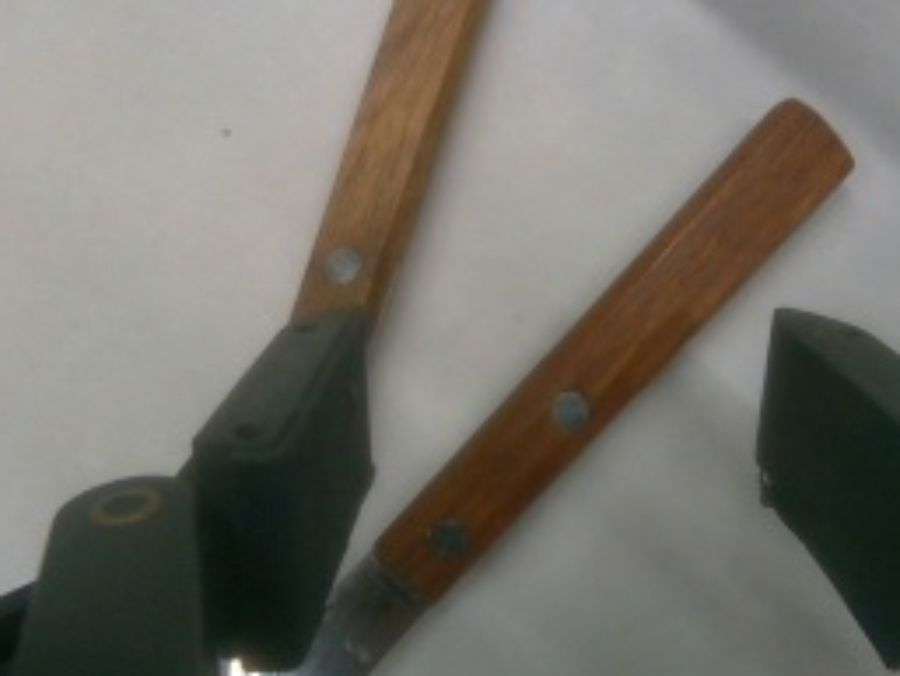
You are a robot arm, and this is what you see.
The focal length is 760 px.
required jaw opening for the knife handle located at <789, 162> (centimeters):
1.4
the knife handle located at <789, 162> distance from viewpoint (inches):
4.7
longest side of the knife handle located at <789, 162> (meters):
0.098
